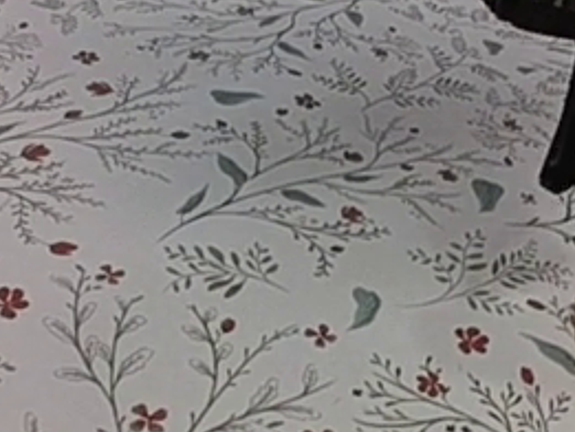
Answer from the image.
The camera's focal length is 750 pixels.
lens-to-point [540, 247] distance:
38 cm
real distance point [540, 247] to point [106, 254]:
22 cm
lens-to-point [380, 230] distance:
37 cm
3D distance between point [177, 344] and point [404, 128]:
23 cm
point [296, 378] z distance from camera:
29 cm
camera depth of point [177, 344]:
29 cm
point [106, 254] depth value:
32 cm
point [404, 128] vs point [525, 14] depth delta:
23 cm
